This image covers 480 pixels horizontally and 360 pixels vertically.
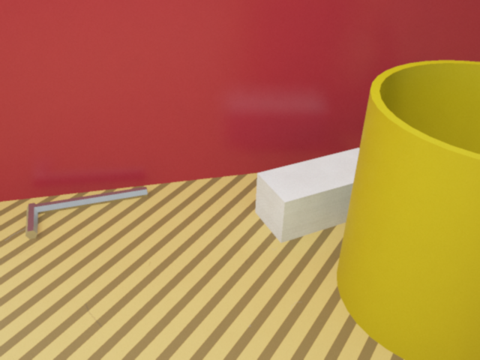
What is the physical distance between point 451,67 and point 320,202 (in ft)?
0.259

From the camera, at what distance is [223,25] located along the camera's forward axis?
0.736 ft

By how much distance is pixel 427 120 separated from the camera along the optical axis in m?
0.200

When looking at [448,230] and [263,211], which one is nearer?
[448,230]

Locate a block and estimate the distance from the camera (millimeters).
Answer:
(306,195), 217 millimeters

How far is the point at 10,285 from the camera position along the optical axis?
7.83 inches

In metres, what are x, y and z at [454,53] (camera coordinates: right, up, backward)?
(0.117, 0.069, -0.263)

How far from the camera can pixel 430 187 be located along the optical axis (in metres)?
0.139

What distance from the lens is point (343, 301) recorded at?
19.5cm

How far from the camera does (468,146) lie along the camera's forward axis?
0.205 m

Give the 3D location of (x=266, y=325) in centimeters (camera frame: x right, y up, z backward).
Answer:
(1.0, -5.6, -18.5)

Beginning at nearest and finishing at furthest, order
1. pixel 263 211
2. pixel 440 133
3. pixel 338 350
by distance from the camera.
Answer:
pixel 338 350
pixel 440 133
pixel 263 211

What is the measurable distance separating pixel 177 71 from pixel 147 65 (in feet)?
0.047

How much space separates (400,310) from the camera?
0.165 meters

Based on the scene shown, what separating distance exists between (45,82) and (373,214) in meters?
0.155

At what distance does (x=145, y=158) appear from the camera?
0.829 feet

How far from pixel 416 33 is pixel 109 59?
155mm

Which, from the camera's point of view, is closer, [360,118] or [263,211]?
[263,211]
